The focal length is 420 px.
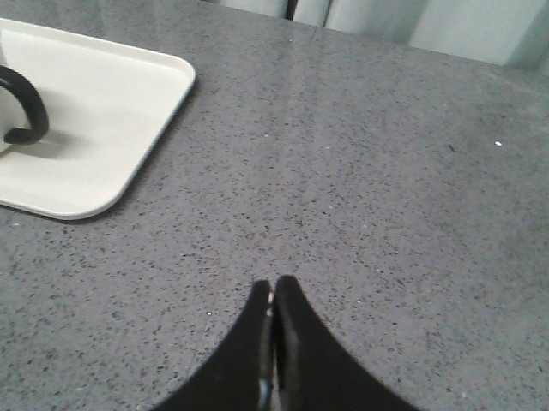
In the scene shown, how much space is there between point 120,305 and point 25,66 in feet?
0.948

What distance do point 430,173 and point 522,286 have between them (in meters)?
0.118

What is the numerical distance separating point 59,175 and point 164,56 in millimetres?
175

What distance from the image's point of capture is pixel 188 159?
35.8 cm

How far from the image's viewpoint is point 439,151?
0.402 meters

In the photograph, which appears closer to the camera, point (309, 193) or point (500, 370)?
point (500, 370)

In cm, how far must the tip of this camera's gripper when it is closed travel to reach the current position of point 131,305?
18.0

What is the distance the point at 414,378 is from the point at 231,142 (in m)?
0.234

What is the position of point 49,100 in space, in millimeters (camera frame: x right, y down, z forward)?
(-203, -87, 388)

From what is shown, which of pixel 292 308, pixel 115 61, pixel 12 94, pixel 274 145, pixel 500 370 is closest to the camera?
pixel 292 308

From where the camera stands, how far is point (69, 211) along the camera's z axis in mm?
295

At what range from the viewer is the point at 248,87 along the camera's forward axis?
17.27 inches

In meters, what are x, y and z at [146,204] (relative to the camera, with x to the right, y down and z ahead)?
(-0.096, 0.007, 0.322)

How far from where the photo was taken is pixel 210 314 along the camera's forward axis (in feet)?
0.880

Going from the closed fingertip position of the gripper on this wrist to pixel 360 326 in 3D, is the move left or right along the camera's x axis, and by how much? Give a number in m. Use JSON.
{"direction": "right", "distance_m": 0.054}

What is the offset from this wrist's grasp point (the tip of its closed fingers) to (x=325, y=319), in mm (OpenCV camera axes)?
(32, 49, 158)

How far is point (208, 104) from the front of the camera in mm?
411

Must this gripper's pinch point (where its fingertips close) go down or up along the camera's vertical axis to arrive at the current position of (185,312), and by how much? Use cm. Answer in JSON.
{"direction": "down", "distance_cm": 4.2}

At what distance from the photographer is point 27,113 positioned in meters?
0.305

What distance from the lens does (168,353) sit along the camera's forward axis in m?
0.250

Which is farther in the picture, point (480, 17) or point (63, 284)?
point (480, 17)

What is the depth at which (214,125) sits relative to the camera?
15.43 inches

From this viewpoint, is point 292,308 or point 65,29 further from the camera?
point 65,29

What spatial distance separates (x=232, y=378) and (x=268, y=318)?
0.075 ft

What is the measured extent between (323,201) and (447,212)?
0.103 metres

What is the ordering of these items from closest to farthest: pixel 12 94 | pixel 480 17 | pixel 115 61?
pixel 12 94 < pixel 115 61 < pixel 480 17

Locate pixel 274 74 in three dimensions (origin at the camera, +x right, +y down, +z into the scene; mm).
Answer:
(2, -131, 460)
